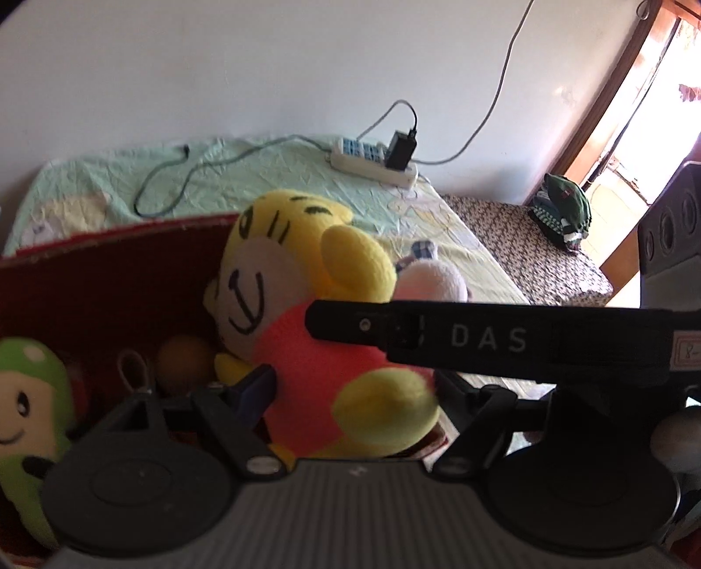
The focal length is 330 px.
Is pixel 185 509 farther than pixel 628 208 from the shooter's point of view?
No

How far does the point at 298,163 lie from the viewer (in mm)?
546

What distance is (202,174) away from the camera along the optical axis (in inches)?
17.65

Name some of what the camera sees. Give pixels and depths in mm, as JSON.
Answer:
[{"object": "plush", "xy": [303, 372], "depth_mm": 123}, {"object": "brown ball", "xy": [184, 358], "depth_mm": 213}]

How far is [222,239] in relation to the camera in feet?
0.730

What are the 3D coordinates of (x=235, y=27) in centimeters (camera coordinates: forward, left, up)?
(37.4, 20.8, 43.6)

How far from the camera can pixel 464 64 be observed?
620 mm

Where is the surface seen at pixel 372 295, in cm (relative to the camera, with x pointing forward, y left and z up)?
(12.6, -0.4, -0.1)

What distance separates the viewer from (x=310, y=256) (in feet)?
0.437

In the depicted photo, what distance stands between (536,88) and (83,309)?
1157mm

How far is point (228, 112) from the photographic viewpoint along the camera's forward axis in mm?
501

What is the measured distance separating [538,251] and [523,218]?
192 millimetres

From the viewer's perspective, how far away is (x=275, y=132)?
58.2 centimetres

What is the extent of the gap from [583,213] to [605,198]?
0.842 meters

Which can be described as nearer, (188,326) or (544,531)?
(544,531)

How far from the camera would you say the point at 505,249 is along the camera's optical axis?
85.1 centimetres

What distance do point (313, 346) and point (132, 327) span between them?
211 mm

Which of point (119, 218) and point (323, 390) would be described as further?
point (119, 218)
